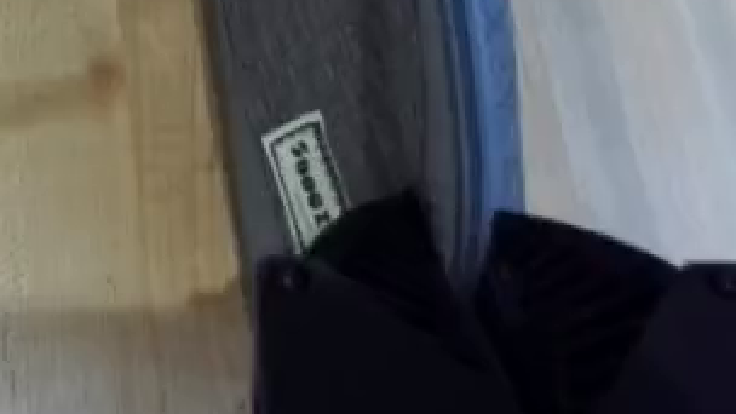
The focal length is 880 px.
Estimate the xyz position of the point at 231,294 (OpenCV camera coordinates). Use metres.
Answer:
(-0.041, 0.026, 0.260)

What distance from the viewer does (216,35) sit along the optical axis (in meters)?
0.25

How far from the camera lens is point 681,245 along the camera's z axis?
11.76 inches

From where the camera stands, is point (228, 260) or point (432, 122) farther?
point (228, 260)

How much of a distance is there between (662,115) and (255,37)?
15.0 cm

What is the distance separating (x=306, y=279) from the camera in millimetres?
139

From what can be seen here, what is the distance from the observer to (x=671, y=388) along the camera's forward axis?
0.392 ft

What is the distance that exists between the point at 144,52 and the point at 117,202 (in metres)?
0.05

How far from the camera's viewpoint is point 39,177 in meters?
0.25

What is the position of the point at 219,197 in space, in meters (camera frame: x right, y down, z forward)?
(-0.046, -0.003, 0.266)

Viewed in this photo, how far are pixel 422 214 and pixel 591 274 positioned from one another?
0.106 feet

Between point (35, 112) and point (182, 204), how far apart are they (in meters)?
0.05

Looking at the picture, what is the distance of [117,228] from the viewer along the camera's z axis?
25.6 cm

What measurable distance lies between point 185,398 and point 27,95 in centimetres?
10.3

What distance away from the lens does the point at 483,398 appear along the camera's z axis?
0.12m

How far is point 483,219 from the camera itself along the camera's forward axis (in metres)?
0.16

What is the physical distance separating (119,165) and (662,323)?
175mm

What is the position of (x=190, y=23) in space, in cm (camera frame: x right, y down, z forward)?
(-5.7, -5.9, 27.6)

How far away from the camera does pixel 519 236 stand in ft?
0.52
